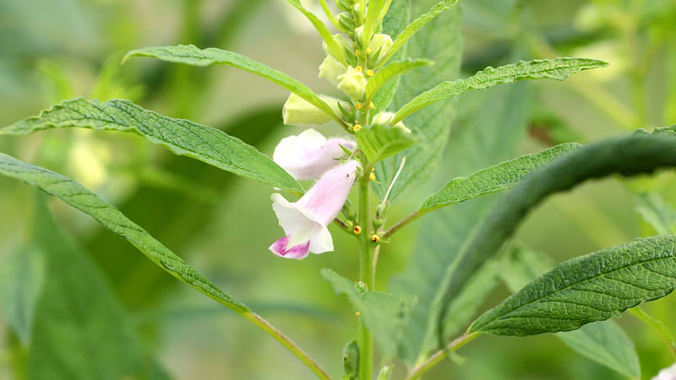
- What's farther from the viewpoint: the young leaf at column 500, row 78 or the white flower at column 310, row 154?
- the white flower
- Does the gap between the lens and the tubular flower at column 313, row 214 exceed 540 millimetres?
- no
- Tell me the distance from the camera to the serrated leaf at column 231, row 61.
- 269 millimetres
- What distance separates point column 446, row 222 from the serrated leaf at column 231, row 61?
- 156 millimetres
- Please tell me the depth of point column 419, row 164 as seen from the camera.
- 332 millimetres
